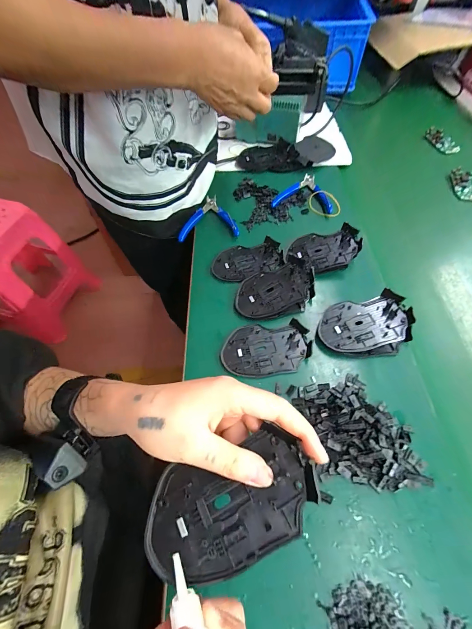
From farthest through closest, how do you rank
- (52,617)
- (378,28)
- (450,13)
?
(450,13) → (378,28) → (52,617)

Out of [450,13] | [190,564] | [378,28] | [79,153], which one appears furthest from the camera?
[450,13]

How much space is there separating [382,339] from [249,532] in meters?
0.266

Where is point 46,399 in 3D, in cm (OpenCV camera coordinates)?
(-19.2, 8.6, 27.1)

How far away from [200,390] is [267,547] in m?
0.106

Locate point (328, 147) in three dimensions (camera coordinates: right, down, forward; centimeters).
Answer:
(20.3, -36.6, 58.7)

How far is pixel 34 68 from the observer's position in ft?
0.884

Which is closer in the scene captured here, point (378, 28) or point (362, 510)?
point (362, 510)

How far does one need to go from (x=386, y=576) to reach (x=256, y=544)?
0.166 metres

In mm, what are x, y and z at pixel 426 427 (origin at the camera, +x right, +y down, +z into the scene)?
(217, 129, 306)

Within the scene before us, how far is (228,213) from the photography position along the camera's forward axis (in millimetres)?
513

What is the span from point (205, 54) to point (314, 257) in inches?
11.06

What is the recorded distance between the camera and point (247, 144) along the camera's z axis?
624 mm

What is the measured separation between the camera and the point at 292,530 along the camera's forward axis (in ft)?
0.569

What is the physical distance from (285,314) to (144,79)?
328mm

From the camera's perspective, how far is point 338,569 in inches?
9.62

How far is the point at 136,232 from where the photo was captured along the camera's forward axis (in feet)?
1.779

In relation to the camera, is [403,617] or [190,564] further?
[403,617]

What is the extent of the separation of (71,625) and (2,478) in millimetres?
182

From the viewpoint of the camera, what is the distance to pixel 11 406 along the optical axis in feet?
0.880

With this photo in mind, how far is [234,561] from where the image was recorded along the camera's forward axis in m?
0.168

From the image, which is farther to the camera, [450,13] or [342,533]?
[450,13]

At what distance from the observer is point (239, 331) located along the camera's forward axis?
1.224 feet
